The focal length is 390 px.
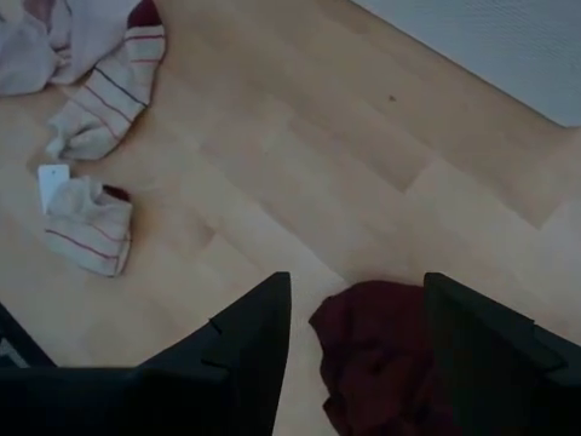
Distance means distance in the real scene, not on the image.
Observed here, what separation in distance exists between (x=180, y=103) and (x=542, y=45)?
0.30 m

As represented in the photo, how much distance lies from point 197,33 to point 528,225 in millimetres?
348

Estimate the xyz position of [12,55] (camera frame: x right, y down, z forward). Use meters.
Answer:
(-0.298, -0.175, 0.444)

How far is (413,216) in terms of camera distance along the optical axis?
0.32 m

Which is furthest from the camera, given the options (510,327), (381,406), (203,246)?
(203,246)

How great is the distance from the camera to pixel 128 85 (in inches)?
15.90

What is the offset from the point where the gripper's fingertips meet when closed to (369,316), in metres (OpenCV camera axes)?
(0.045, 0.059, 0.201)

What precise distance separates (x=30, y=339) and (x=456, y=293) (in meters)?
0.45

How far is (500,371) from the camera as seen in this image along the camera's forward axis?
0.07 meters

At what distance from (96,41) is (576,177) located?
1.532 feet

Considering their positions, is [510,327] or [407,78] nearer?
[510,327]

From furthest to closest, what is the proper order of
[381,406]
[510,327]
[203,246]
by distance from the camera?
[203,246] → [381,406] → [510,327]

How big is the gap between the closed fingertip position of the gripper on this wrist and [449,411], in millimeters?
230

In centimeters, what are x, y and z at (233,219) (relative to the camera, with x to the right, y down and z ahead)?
(-5.1, 0.2, 36.2)

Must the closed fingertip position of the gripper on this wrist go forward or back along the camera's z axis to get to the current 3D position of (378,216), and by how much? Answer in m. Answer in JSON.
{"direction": "forward", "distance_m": 0.220}

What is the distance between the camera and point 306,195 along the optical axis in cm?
34.6

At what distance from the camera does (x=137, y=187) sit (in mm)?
392

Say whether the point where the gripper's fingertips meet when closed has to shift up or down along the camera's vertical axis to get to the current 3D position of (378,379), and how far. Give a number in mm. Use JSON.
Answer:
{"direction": "down", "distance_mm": 101}

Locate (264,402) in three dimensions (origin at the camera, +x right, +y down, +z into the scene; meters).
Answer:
(-0.005, 0.036, 0.076)

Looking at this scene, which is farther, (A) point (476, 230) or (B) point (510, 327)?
(A) point (476, 230)

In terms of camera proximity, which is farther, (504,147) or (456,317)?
(504,147)

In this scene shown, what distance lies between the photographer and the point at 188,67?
1.281 feet

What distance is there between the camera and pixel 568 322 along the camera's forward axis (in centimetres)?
28.2

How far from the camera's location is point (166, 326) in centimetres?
36.9

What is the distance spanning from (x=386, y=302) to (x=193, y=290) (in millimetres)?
175

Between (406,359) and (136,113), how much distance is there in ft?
1.10

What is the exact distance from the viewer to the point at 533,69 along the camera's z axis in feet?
0.85
